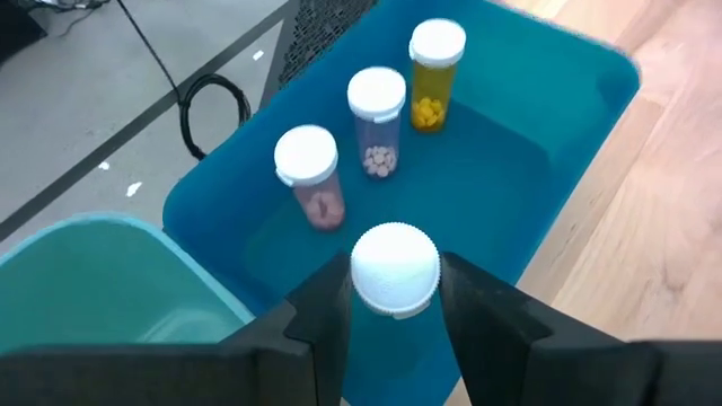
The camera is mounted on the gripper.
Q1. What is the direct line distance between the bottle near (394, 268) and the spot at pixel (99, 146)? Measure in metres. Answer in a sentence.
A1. Between the bottle near (394, 268) and the spot at pixel (99, 146), the distance is 1.591 m.

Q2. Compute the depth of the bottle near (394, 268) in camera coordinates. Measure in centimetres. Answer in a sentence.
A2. In this image, the depth of the bottle near (394, 268) is roughly 10.2 cm.

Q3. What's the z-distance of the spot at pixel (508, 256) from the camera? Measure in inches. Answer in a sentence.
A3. The spot at pixel (508, 256) sits 7.0 in from the camera.

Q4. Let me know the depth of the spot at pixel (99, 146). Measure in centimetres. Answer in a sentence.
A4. Seen from the camera, the spot at pixel (99, 146) lies at a depth of 133.2 cm.

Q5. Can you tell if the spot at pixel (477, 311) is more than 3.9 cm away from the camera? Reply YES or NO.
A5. YES.

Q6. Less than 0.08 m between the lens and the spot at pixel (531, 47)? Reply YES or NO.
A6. NO.

